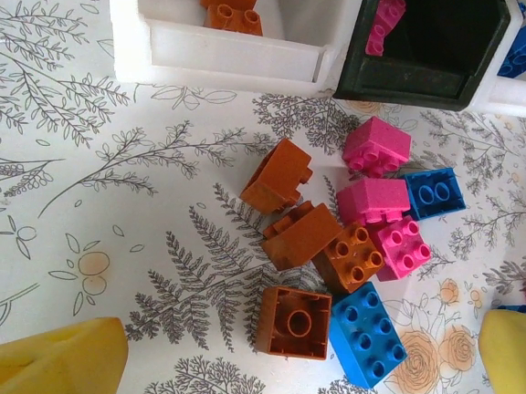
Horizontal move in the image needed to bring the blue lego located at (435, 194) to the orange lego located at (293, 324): left.
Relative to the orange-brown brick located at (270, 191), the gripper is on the right.
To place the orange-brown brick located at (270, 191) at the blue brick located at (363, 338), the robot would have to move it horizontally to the right in the image.
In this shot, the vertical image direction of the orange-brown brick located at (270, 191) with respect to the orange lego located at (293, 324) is up.
